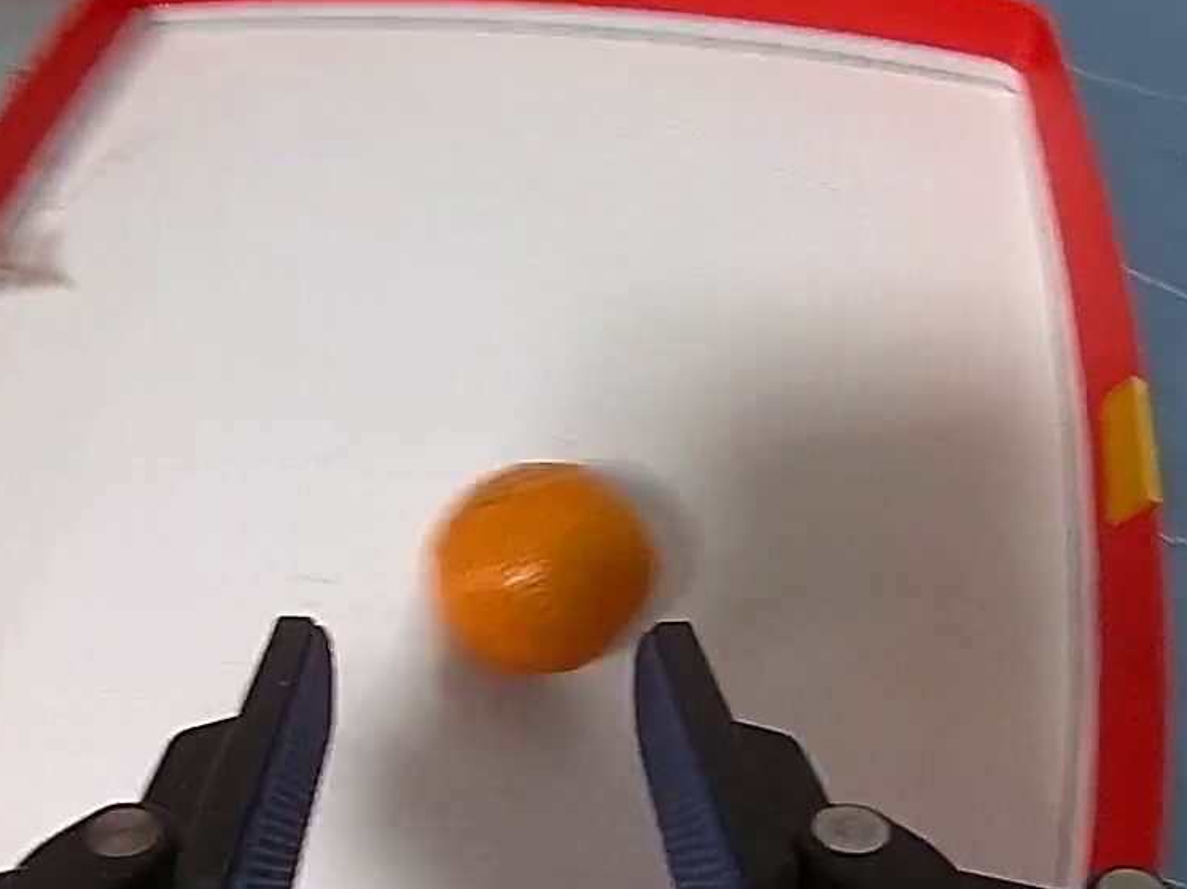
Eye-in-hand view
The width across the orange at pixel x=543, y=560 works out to 3.3 cm.
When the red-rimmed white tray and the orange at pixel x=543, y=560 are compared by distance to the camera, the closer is the orange.
